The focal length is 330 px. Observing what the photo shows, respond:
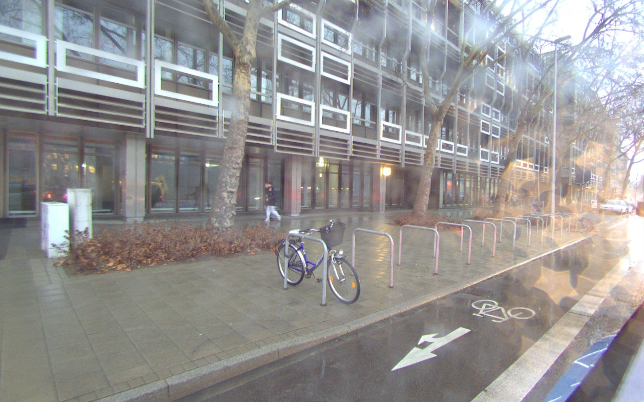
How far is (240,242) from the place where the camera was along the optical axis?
7610mm

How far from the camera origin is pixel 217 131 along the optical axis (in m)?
12.5

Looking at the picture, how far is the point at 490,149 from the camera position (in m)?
31.0

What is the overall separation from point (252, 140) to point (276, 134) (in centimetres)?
238

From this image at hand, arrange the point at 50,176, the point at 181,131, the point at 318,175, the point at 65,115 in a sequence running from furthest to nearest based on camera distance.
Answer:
1. the point at 318,175
2. the point at 50,176
3. the point at 181,131
4. the point at 65,115

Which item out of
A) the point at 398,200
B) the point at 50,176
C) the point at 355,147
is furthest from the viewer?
the point at 398,200

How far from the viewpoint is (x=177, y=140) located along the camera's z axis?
13676 mm

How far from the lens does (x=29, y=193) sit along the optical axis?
12.2 metres

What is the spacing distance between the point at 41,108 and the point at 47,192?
412 cm

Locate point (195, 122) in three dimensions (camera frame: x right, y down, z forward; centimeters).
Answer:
(-475, -280, 1297)

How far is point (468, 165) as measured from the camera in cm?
2747

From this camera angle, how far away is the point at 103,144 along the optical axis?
45.3ft

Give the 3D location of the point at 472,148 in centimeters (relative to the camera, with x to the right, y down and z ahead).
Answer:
(1461, -444, 3142)

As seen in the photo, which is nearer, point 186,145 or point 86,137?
point 86,137

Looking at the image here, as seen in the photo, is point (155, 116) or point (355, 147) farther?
point (355, 147)

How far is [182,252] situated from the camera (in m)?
6.84

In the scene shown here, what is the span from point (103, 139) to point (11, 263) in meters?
9.25

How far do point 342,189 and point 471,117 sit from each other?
12731 mm

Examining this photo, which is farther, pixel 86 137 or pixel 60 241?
pixel 86 137

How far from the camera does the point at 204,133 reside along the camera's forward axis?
12163 mm

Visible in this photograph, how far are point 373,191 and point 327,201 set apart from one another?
318 cm

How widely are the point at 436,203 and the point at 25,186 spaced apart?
25.2 metres

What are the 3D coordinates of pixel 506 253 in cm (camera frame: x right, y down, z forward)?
(503, 144, 887)
